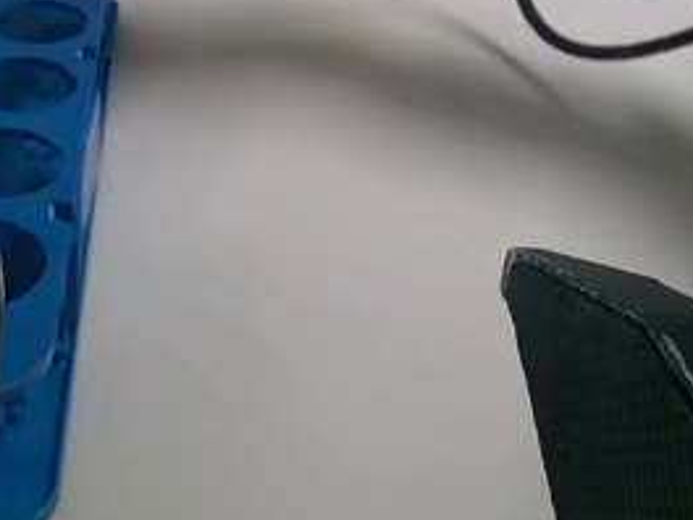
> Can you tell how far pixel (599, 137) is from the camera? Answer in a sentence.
Pixel (599, 137) is at a depth of 14.1 inches.
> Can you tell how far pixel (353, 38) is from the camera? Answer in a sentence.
Pixel (353, 38) is at a depth of 15.4 inches.
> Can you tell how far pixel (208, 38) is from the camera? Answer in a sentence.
Pixel (208, 38) is at a depth of 14.8 inches.
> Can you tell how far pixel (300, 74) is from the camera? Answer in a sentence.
Pixel (300, 74) is at a depth of 14.3 inches.
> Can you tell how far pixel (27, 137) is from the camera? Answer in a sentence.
Pixel (27, 137) is at a depth of 9.1 inches.
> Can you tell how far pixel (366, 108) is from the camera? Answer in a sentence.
Pixel (366, 108) is at a depth of 13.8 inches.
